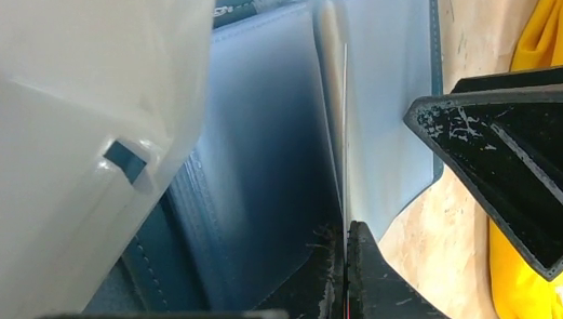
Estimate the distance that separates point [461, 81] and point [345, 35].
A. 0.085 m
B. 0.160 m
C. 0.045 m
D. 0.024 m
A
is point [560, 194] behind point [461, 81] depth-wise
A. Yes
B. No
B
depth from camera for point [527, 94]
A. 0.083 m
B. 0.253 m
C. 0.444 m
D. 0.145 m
D
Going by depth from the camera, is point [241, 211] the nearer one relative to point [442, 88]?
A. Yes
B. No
A
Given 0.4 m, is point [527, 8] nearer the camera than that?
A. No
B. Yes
B
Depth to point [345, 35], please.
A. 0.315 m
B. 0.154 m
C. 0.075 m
B
